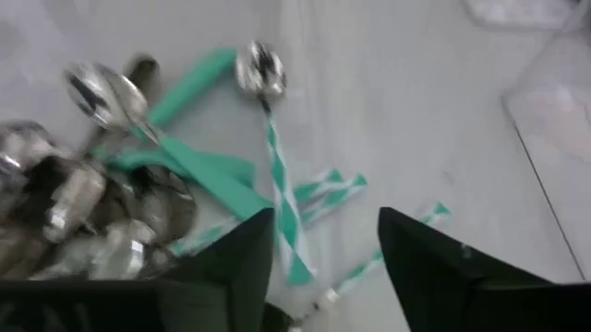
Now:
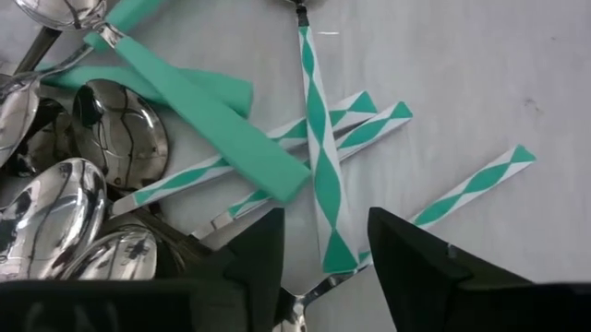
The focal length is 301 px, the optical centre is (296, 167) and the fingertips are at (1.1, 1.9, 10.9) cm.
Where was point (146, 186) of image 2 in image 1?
[179, 239]
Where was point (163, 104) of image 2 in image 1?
[191, 178]
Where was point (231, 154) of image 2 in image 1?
[243, 213]
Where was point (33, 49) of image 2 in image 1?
[89, 138]
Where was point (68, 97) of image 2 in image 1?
[118, 173]
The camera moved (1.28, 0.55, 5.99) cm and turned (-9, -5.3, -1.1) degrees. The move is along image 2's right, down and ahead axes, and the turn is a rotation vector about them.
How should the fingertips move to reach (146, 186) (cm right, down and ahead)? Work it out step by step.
In image 1: (179, 239)
Lens distortion: small
Corrected for the turn = (179, 239) rotated by (9, 5.3, 1.1) degrees = (212, 187)
Shift in x = 212 - 146 = 66 px
Pixels from centre = 212 - 296 = -84 px
Depth = (focal length * move right - pixels from centre * move ahead) / shift = (301 * 1.28 - (-84) * 5.99) / 66 = (385.28 - (-503.16)) / 66 = 888.44 / 66 = 13.5 cm
Right of the camera = (x - centre x) * depth / focal length = (146 - 296) * 13.5 / 301 = -6.7 cm
Down from the camera = (y - centre y) * depth / focal length = (186 - 167) * 13.5 / 301 = 0.9 cm
Offset = (right, down, depth) - fingertips = (-6.7, 0.9, 13.5) - (1.1, 1.9, 10.9) = (-7.8, -1.0, 2.6) cm
Would closing now pinch that exact spot? no
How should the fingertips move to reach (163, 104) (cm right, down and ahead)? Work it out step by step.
In image 1: (191, 178)
Lens distortion: small
Corrected for the turn = (191, 178) rotated by (9, 5.3, 1.1) degrees = (221, 129)
Shift in x = 221 - 163 = 58 px
Pixels from centre = 221 - 296 = -75 px
Depth = (focal length * move right - pixels from centre * move ahead) / shift = (301 * 1.28 - (-75) * 5.99) / 58 = (385.28 - (-449.25)) / 58 = 834.53 / 58 = 14.4 cm
Right of the camera = (x - centre x) * depth / focal length = (163 - 296) * 14.4 / 301 = -6.4 cm
Down from the camera = (y - centre y) * depth / focal length = (104 - 167) * 14.4 / 301 = -3.0 cm
Offset = (right, down, depth) - fingertips = (-6.4, -3.0, 14.4) - (1.1, 1.9, 10.9) = (-7.5, -4.9, 3.5) cm
Would closing now pinch that exact spot? no
